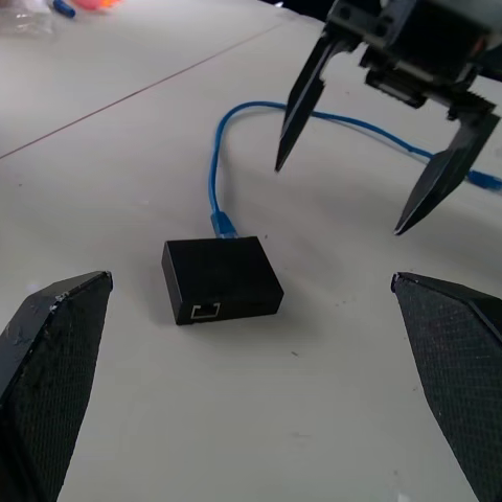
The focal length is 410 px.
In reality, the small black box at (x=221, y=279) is 5.2 centimetres wide.
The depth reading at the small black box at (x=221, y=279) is 19.1 centimetres.
